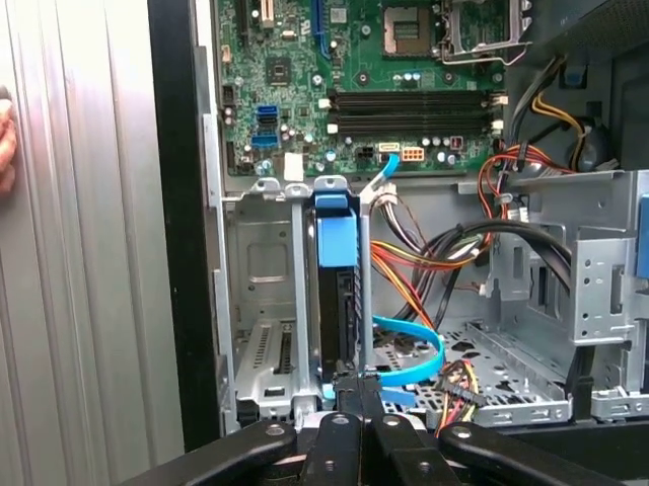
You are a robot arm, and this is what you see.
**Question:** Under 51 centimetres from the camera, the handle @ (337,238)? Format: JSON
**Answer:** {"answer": true}

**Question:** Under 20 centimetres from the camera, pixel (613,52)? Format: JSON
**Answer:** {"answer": false}

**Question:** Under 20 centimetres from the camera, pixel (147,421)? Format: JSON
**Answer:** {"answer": false}

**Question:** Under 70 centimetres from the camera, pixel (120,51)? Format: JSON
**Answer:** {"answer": true}

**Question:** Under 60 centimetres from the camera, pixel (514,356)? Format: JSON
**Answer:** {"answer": true}

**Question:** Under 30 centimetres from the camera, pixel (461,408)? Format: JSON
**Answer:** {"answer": true}

